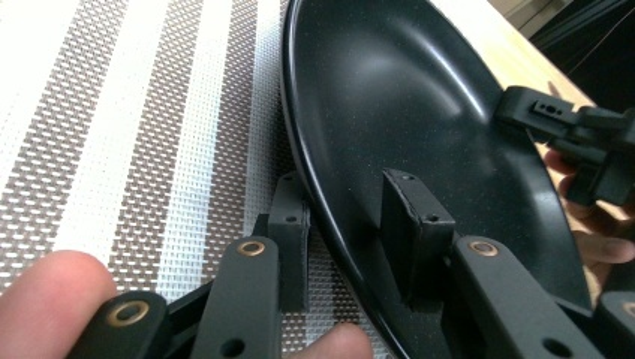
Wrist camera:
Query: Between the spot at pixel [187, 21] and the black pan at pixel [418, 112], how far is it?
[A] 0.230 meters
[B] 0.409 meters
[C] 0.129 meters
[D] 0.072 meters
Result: [C] 0.129 meters
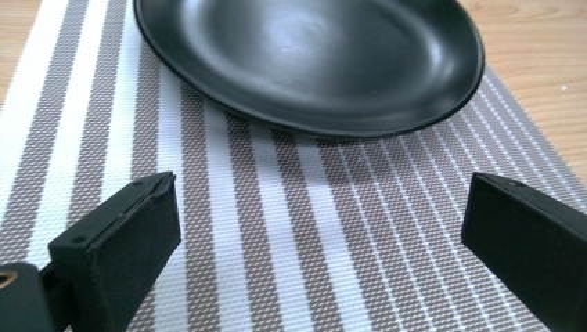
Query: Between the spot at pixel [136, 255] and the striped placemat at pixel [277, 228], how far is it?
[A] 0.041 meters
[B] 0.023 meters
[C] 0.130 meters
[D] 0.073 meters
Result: [D] 0.073 meters
